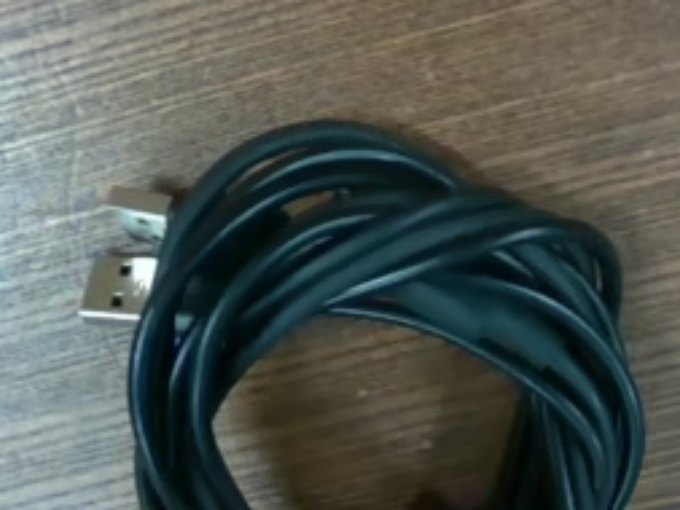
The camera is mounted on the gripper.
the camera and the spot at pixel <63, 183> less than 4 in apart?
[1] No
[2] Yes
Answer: 1
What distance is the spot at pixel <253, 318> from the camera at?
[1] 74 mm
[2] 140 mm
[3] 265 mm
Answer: 2
